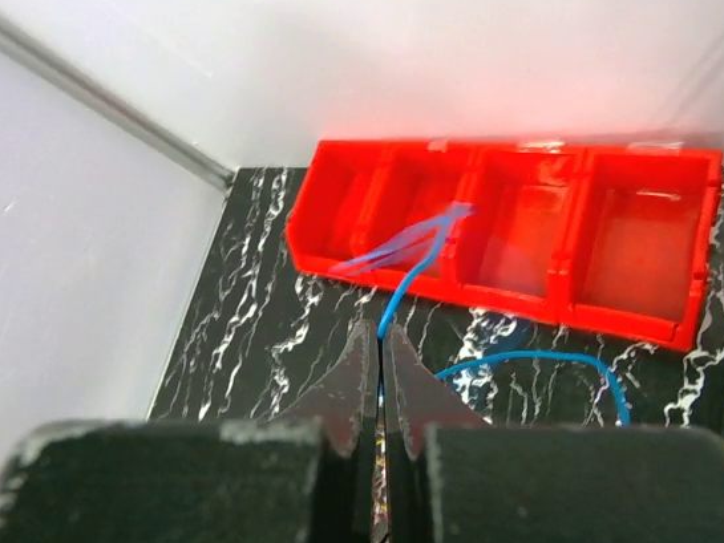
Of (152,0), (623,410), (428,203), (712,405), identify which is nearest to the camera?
(712,405)

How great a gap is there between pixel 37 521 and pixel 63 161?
83.5cm

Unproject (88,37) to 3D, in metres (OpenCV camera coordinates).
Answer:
(-0.329, -0.281, 0.632)

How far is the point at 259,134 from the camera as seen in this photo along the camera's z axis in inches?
30.14

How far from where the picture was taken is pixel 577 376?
52.5cm

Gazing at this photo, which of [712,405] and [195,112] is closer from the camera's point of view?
[712,405]

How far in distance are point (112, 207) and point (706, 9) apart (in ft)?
2.565

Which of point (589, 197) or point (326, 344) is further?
point (326, 344)

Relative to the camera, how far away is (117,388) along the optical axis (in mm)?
851

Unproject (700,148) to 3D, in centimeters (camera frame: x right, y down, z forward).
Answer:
(34.3, -12.5, 50.5)

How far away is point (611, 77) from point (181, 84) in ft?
1.698

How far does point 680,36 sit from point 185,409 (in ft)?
2.501

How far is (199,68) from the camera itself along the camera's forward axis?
62.6 cm

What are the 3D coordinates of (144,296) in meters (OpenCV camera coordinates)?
(-0.358, 0.041, 0.871)

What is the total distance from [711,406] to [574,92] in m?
0.318

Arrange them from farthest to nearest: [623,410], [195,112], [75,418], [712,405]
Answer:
[75,418]
[195,112]
[623,410]
[712,405]

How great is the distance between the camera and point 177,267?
91.2 centimetres

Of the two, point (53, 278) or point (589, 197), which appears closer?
point (589, 197)

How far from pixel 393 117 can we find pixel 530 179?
178 mm

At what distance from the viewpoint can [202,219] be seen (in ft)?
3.059

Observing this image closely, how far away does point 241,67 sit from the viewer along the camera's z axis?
0.601m

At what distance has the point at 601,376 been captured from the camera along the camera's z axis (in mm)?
514

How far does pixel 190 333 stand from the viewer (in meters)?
0.844
